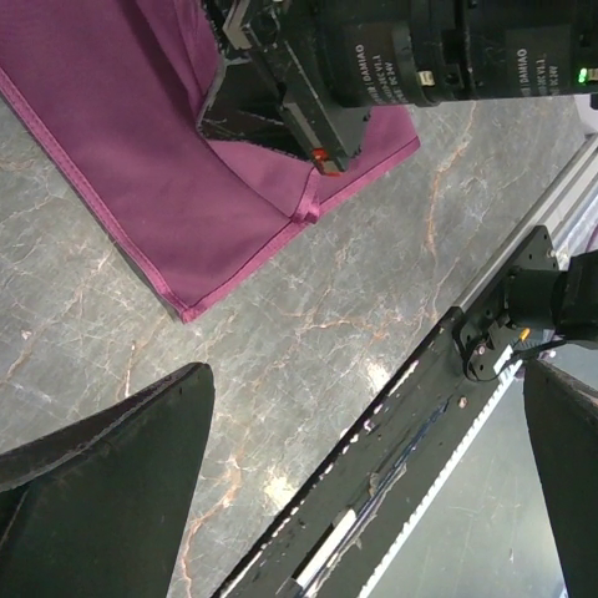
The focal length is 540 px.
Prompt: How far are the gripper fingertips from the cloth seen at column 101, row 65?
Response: approx. 25.7 cm

